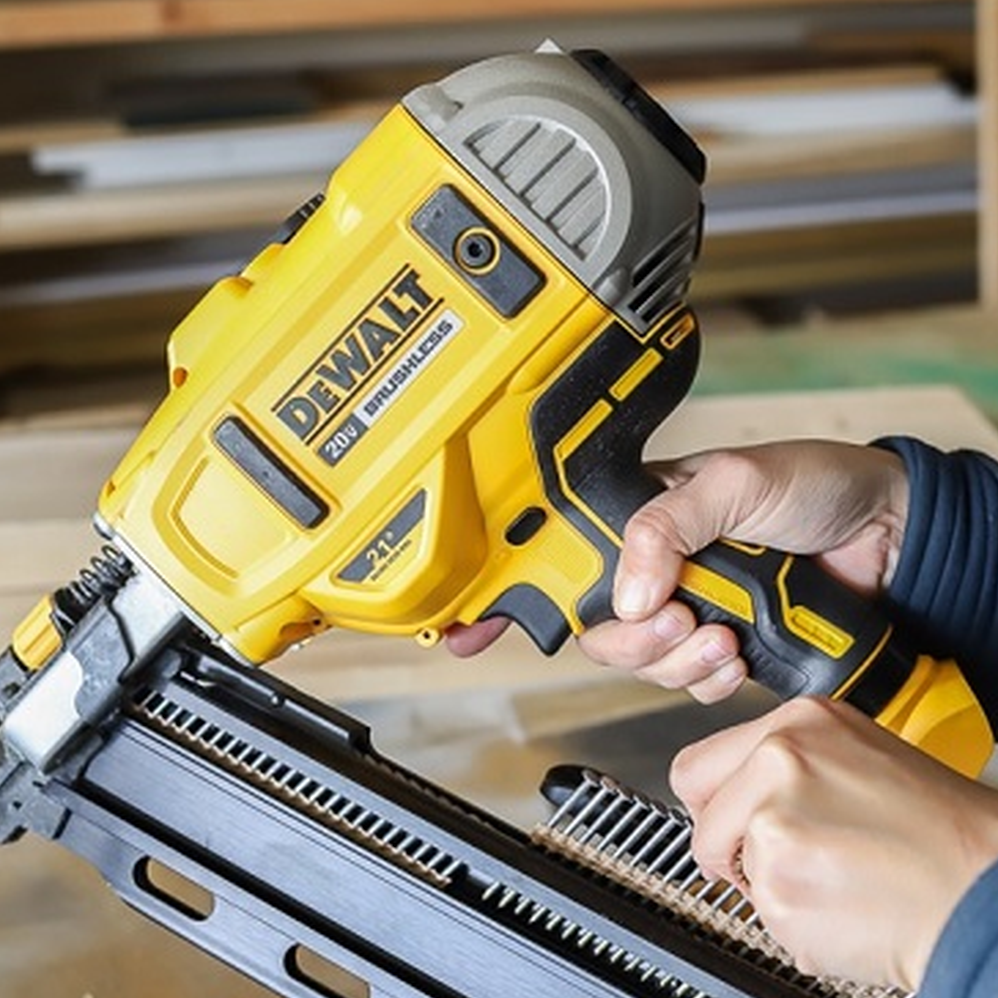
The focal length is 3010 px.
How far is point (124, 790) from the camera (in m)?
0.904
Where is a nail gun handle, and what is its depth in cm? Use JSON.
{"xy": [725, 574], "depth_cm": 90.6}
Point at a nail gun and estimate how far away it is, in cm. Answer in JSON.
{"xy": [420, 519], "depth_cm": 87.9}
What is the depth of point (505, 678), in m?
1.201
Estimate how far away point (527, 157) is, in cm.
85.6
